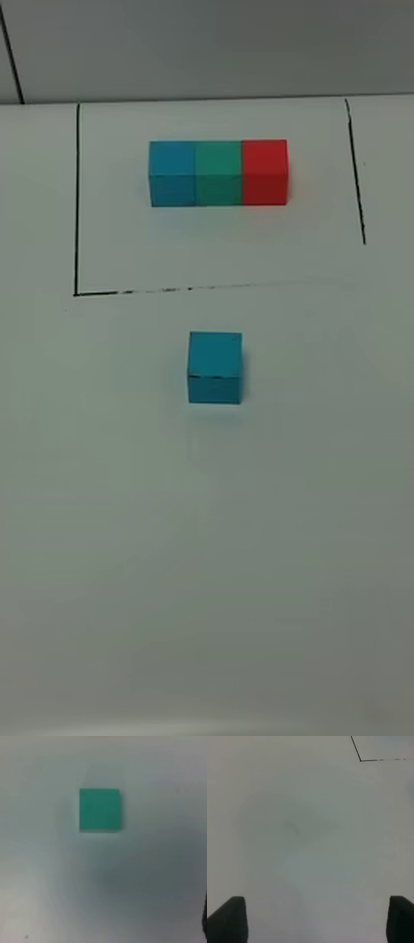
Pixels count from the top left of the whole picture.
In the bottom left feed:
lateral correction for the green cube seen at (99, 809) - right 0.027 m
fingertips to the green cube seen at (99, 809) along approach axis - 0.186 m
